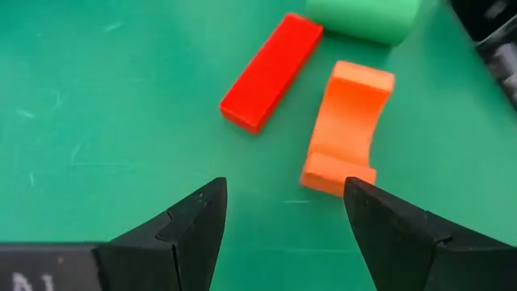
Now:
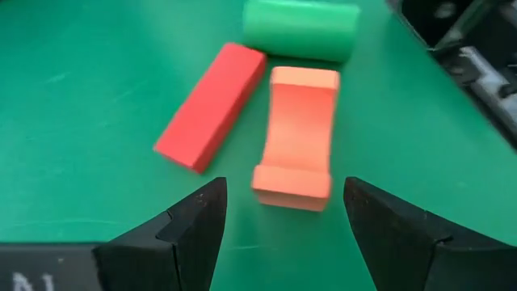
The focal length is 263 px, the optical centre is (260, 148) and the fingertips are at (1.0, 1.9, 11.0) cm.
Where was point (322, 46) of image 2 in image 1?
[378, 30]
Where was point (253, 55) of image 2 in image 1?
[312, 29]
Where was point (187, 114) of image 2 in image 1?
[250, 78]
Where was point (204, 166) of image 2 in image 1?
[260, 128]
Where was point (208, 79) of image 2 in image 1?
[270, 47]
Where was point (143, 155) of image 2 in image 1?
[203, 111]
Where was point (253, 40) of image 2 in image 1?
[313, 13]
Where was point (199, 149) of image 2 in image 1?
[262, 112]
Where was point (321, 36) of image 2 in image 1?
[380, 21]
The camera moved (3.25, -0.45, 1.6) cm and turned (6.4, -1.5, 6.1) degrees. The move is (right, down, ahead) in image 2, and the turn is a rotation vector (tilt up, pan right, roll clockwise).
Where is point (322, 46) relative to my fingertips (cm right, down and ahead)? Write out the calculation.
Same point in image 1: (378, 30)
Lens distortion: small
Corrected for the turn = (378, 30) rotated by (-6.4, 1.5, -6.1) degrees = (370, 51)
Shift in x = 370 - 322 = 48 px
Pixels from centre = 370 - 260 = 110 px
Depth = (focal length * move right - pixels from centre * move ahead) / shift = (263 * 3.25 - 110 * 1.6) / 48 = (854.75 - 176) / 48 = 678.75 / 48 = 14.1 cm
Right of the camera = (x - centre x) * depth / focal length = (322 - 260) * 14.1 / 263 = 3.3 cm
Down from the camera = (y - centre y) * depth / focal length = (46 - 148) * 14.1 / 263 = -5.5 cm
From the fingertips = (right, down, depth) - fingertips = (3.3, -5.5, 14.1) - (1.0, 1.9, 11.0) = (2.3, -7.4, 3.1) cm
Between the fingers? no
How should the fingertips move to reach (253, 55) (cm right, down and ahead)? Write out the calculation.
Same point in image 1: (312, 29)
Lens distortion: small
Corrected for the turn = (312, 29) rotated by (-6.4, 1.5, -6.1) degrees = (306, 57)
Shift in x = 306 - 253 = 53 px
Pixels from centre = 306 - 260 = 46 px
Depth = (focal length * move right - pixels from centre * move ahead) / shift = (263 * 3.25 - 46 * 1.6) / 53 = (854.75 - 73.6) / 53 = 781.15 / 53 = 14.7 cm
Right of the camera = (x - centre x) * depth / focal length = (253 - 260) * 14.7 / 263 = -0.4 cm
Down from the camera = (y - centre y) * depth / focal length = (55 - 148) * 14.7 / 263 = -5.2 cm
From the fingertips = (right, down, depth) - fingertips = (-0.4, -5.2, 14.7) - (1.0, 1.9, 11.0) = (-1.4, -7.1, 3.7) cm
Between the fingers? no
